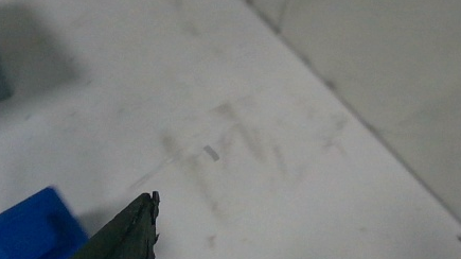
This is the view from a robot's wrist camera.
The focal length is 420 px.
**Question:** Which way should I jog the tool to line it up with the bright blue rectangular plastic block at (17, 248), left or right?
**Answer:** left

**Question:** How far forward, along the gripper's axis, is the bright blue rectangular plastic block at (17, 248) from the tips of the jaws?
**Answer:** 2.0 in

